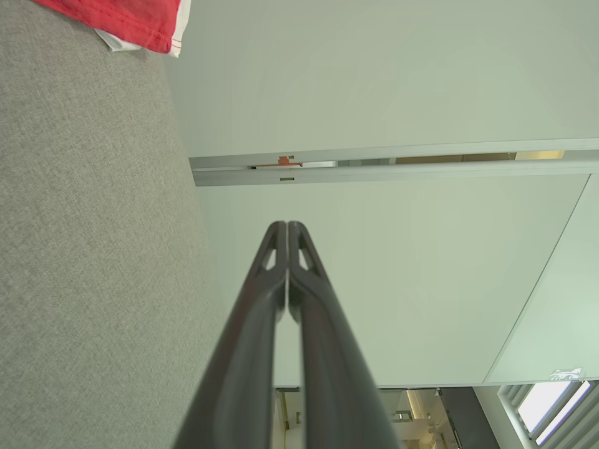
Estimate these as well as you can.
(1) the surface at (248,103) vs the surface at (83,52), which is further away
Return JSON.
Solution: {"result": "surface at (248,103)"}
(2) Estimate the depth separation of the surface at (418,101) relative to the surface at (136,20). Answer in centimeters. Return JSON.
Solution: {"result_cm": 45.3}
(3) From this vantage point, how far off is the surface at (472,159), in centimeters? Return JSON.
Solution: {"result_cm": 76.9}
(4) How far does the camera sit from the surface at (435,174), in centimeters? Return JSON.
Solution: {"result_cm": 77.4}
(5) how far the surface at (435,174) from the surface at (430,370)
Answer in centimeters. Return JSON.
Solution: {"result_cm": 92.0}
